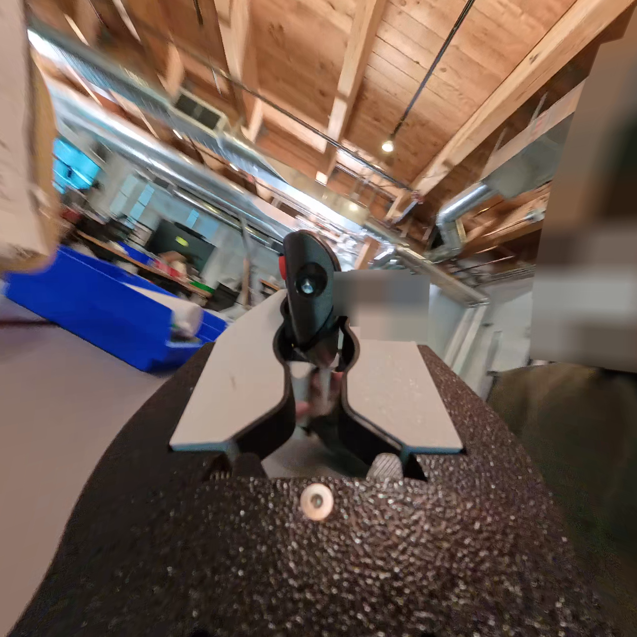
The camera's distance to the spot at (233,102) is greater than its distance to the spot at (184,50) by 1.20 metres.
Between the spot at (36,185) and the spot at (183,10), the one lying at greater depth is the spot at (183,10).
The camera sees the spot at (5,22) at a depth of 0.26 metres.
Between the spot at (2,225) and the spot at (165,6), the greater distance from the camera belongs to the spot at (165,6).
